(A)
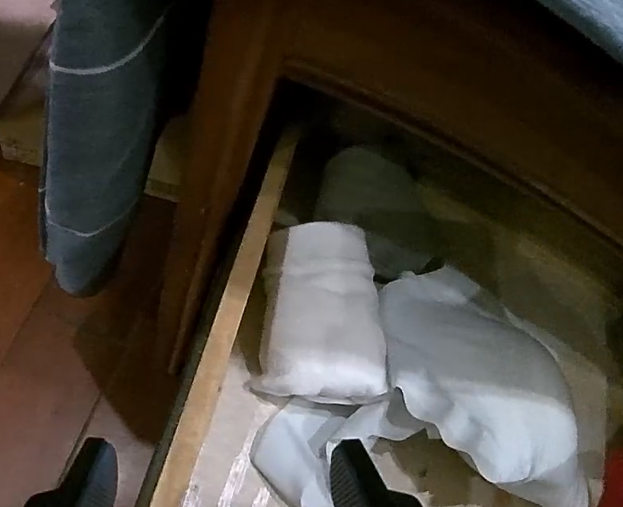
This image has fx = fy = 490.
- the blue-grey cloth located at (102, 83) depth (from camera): 15 centimetres
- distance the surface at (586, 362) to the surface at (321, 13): 34 centimetres
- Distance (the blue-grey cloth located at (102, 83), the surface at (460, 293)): 22 centimetres
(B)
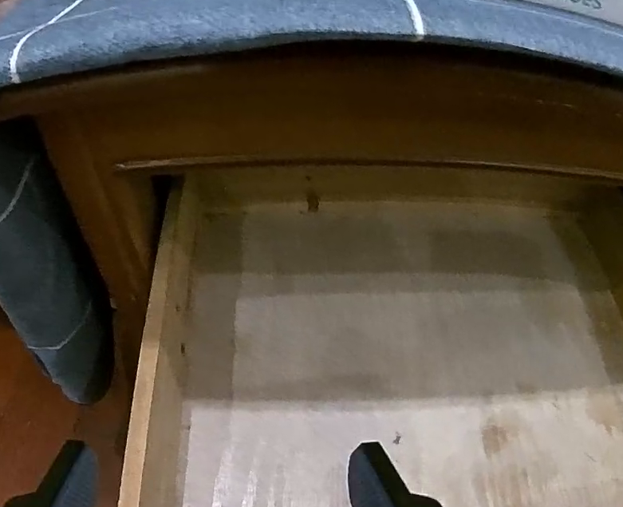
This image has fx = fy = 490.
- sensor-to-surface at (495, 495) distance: 26 centimetres
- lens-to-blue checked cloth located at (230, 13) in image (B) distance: 14 centimetres
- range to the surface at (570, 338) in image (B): 33 centimetres
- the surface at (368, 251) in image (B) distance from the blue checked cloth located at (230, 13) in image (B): 26 centimetres
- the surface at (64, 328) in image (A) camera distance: 47 centimetres
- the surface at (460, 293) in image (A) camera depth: 29 centimetres
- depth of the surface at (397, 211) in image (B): 41 centimetres
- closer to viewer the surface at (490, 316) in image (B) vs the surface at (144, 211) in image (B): the surface at (144, 211) in image (B)
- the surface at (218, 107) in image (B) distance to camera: 21 centimetres
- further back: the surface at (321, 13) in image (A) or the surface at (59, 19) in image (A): the surface at (321, 13) in image (A)
